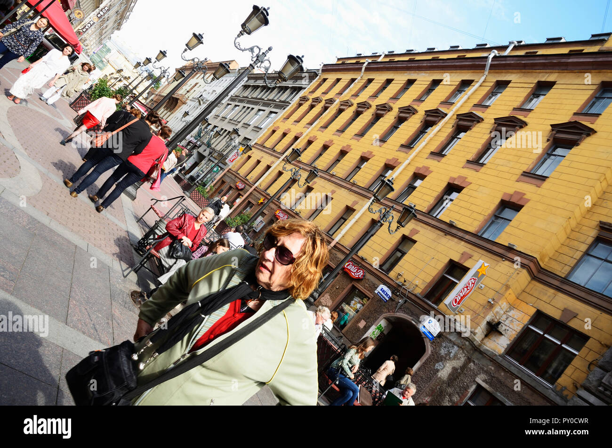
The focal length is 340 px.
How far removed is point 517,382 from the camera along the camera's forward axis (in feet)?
36.6

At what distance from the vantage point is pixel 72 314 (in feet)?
14.3

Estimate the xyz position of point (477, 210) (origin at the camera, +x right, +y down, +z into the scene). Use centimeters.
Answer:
(775, -62, 1537)

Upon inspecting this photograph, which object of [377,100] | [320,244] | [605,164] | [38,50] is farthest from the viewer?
[377,100]

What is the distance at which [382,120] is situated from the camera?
79.6 feet

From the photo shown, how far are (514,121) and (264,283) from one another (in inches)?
724

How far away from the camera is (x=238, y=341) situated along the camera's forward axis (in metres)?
1.81

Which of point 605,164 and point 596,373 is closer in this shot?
point 596,373

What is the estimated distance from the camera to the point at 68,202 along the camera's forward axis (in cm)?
719

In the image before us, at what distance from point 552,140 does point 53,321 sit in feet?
59.8

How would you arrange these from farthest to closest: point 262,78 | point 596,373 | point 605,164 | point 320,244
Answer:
point 262,78 > point 605,164 > point 596,373 > point 320,244

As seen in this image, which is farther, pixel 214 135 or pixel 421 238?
pixel 214 135

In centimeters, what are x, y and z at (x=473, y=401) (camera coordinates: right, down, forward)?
(589, 621, 1191)

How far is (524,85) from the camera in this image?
17672 millimetres

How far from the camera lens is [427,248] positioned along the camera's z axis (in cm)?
1606

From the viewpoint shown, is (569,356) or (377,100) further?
(377,100)

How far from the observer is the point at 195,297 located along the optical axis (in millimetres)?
2109

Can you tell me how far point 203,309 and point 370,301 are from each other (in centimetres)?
1574

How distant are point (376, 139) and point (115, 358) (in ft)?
76.3

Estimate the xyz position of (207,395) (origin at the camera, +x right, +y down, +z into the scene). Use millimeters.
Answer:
(-523, 912, 1802)

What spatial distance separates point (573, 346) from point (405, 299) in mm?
6057

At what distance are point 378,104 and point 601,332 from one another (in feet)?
63.9

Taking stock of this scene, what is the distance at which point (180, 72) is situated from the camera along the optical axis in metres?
22.5
